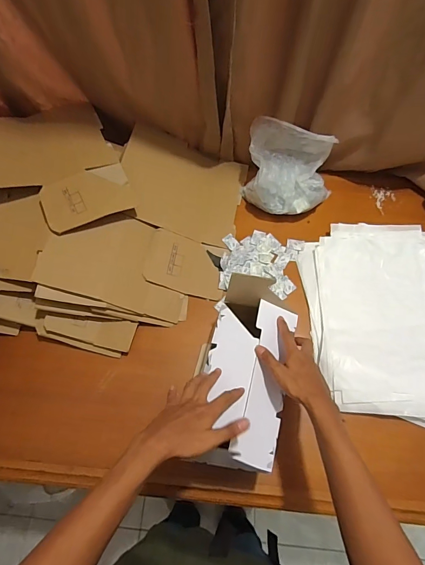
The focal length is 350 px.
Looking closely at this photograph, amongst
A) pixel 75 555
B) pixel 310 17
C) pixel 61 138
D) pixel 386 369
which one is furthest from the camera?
pixel 61 138

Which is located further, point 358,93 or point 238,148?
point 238,148

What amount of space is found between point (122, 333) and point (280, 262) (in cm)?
39.5

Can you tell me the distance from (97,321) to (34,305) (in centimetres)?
13.6

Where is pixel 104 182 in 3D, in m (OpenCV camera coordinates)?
(-0.239, -0.223, 0.783)

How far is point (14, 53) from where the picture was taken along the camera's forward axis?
2.521 ft

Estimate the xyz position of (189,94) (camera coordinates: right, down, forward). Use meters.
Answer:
(-0.051, -0.418, 0.787)

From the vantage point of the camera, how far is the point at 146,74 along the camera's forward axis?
0.751 m

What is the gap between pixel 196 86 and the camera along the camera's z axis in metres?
0.755

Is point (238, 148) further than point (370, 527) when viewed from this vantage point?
Yes

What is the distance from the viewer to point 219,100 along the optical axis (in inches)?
29.13

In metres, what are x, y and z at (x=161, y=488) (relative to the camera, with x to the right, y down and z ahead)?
(-0.093, 0.379, 0.643)

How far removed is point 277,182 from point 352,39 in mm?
303

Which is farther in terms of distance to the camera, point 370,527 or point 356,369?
point 356,369

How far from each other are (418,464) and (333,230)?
20.14 inches

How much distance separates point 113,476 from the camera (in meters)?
0.412

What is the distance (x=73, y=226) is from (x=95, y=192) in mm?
93

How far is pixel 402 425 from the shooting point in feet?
2.263

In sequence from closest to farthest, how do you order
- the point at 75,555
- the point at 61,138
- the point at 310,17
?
the point at 75,555
the point at 310,17
the point at 61,138

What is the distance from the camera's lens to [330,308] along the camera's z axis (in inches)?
30.07

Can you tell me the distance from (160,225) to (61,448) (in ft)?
1.679

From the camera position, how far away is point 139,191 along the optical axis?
0.806 m

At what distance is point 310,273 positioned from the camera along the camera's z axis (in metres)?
0.812
